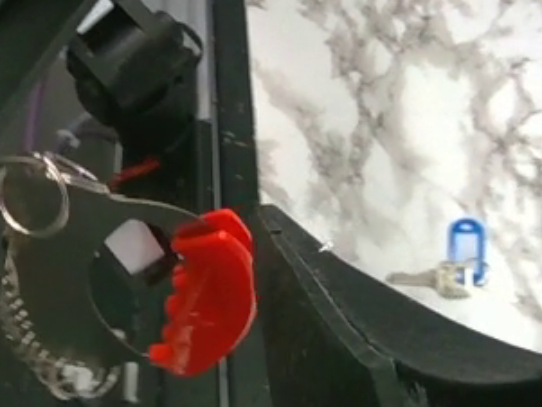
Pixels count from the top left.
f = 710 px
Using depth, how far is the blue-headed key at (458,247) from pixel (443,99)?
[A] 13 cm
[B] 9 cm
[C] 6 cm
[D] 20 cm
A
How far back from the lens is the blue-headed key at (458,247)?
[A] 52 cm
[B] 110 cm
A
How far would I have to move to get from pixel (80,193) to pixel (161,247) in a straight line?
[A] 7 cm
[B] 4 cm
B
Judging from the image, how far is pixel (54,26) from pixel (312,112)?
[A] 21 cm
[B] 41 cm
B
